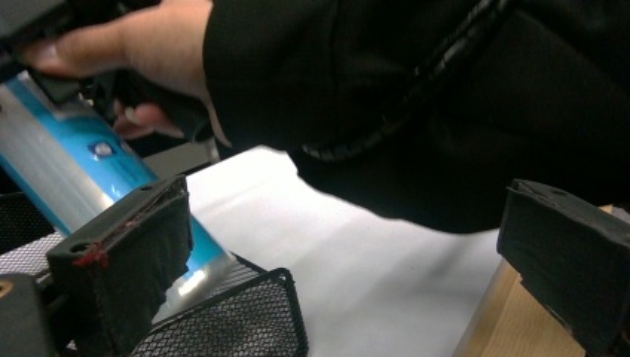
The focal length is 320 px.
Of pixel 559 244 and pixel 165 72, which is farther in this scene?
pixel 165 72

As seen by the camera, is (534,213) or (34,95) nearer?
(534,213)

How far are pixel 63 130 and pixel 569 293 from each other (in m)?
0.228

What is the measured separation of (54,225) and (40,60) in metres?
0.083

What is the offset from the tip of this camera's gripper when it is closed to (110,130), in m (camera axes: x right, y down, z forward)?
(-0.131, -0.036, 0.077)

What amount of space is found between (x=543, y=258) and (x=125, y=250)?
0.093 metres

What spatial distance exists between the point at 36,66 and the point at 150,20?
0.227 feet

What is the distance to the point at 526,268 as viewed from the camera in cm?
8.2

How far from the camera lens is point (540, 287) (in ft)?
0.260

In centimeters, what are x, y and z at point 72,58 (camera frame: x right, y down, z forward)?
(-12.2, -6.0, 16.0)

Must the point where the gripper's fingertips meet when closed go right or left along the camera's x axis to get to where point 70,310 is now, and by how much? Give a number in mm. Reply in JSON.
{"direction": "left", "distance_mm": 53}

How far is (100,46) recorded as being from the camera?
0.512 ft

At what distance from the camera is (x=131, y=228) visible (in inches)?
2.54

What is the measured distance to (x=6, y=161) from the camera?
176mm

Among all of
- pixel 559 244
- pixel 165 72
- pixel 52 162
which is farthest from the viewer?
pixel 52 162

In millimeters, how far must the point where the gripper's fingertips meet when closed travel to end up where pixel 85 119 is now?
164

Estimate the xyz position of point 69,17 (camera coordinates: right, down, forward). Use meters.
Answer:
(-0.123, -0.081, 0.160)

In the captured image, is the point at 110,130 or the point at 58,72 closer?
the point at 58,72

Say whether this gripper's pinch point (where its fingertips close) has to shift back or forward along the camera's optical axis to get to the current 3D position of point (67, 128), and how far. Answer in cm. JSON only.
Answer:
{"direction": "forward", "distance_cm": 6.3}

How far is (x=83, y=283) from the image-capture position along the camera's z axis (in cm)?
5.5

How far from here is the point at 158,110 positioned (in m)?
0.176

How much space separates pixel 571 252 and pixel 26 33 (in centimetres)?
23.1

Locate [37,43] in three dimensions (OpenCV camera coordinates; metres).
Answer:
(-0.138, -0.067, 0.159)

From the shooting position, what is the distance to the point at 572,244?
0.069 m

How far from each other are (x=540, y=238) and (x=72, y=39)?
209 mm

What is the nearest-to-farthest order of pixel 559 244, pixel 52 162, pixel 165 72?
pixel 559 244, pixel 165 72, pixel 52 162

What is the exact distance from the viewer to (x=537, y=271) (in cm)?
7.9
